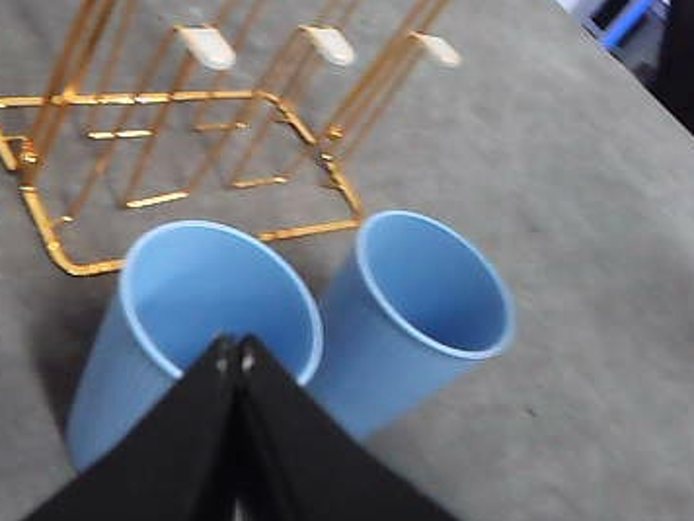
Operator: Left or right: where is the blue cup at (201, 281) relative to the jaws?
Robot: Left
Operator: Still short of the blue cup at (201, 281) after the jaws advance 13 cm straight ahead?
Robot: Yes
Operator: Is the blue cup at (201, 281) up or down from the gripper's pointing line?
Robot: Down
